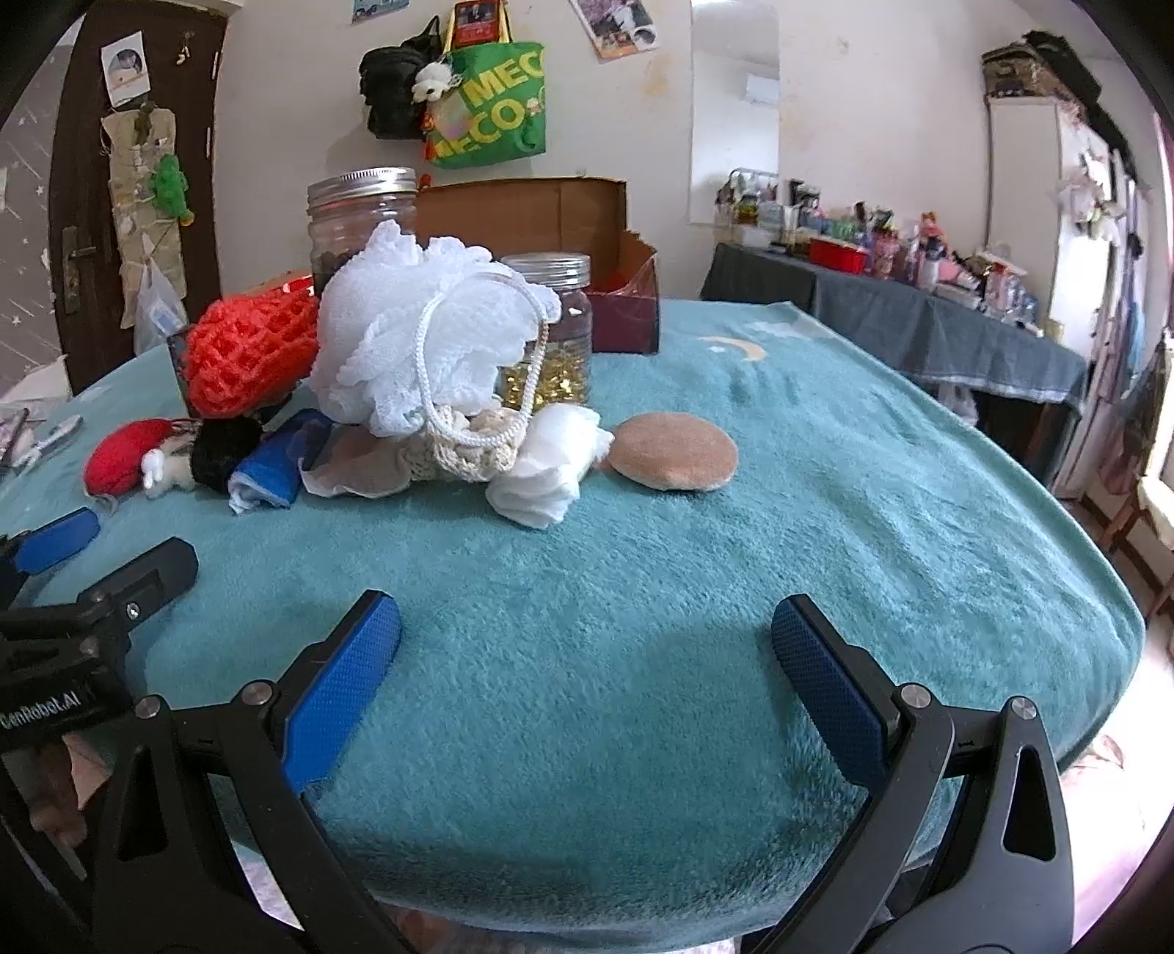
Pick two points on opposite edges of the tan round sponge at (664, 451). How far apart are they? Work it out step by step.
Actual size: about 5.1 cm
Endpoints: (610, 451), (737, 451)
Size in the image = 737 - 610 = 127 px
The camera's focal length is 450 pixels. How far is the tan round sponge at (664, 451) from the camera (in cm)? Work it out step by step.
Distance from the camera = focal length * actual size / size in the image = 450 * 5.1 / 127 = 18.1 cm
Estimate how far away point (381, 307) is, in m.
0.124
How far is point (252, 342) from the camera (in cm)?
13.4
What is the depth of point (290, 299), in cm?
15.3
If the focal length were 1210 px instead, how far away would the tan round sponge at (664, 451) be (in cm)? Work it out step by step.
Distance from the camera = focal length * actual size / size in the image = 1210 * 5.1 / 127 = 48.6 cm
